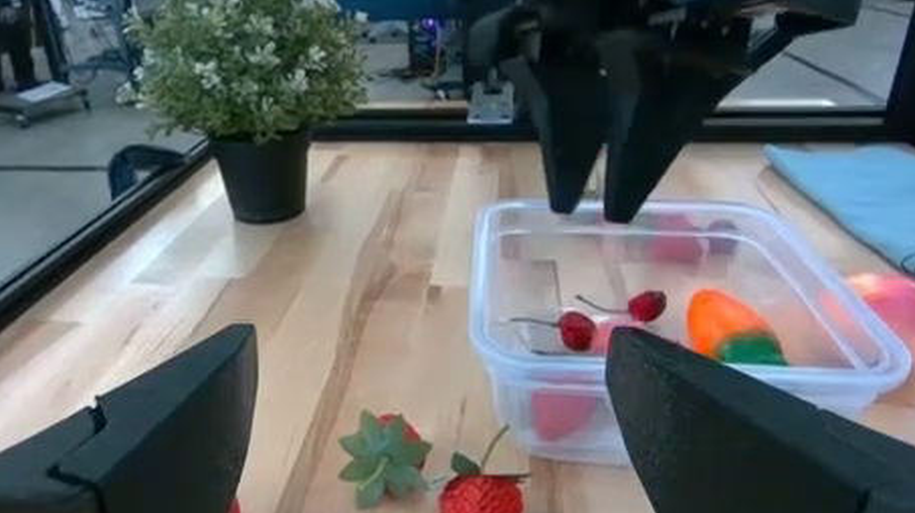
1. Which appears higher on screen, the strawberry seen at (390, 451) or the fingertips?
the fingertips
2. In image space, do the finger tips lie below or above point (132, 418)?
above
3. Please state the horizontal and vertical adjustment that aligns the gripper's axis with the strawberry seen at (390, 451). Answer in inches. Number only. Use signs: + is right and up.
(-0.2, -5.1)
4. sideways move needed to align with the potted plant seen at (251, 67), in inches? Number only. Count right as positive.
-3.9
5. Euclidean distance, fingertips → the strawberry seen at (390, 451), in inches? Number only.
7.5
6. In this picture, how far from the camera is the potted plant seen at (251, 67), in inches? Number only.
18.3
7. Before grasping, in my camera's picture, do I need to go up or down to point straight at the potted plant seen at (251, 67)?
up
